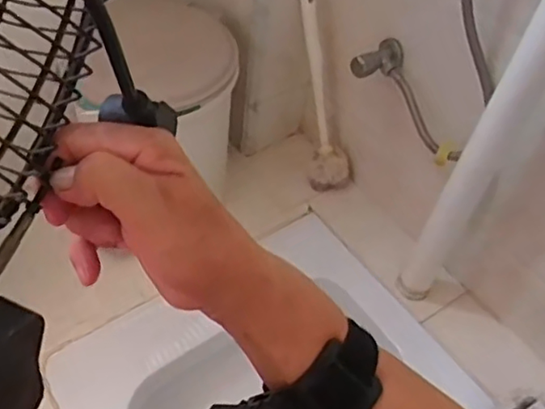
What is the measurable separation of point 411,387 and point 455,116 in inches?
24.77

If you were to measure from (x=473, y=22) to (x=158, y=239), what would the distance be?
2.058 ft

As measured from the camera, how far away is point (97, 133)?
0.263 metres

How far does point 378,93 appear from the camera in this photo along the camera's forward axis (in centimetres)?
102.2

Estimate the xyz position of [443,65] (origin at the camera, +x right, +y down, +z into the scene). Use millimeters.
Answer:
(234, -191, 842)

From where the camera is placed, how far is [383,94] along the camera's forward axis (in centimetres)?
101.6

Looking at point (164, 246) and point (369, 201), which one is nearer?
point (164, 246)

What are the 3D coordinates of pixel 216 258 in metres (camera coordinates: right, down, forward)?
(-0.025, 0.024, 0.266)

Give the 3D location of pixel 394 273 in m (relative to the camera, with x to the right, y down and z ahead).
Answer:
(0.203, 0.116, 1.026)

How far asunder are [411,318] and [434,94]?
0.354 meters

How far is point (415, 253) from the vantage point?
40.62 inches

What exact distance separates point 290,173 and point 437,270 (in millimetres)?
334

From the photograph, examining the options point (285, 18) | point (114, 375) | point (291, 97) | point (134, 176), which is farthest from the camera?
point (291, 97)

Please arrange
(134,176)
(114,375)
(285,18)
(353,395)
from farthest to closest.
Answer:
(285,18), (114,375), (353,395), (134,176)

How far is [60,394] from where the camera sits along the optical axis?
849mm

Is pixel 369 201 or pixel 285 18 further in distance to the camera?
pixel 369 201

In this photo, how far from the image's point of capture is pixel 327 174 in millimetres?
1088

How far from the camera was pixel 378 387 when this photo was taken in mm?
299

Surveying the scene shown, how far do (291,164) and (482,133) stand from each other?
0.452 metres

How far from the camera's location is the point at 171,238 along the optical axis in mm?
255

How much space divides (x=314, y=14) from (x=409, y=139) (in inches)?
10.39

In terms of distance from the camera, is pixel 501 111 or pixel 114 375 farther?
pixel 114 375

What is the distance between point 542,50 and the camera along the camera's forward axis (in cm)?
68.8
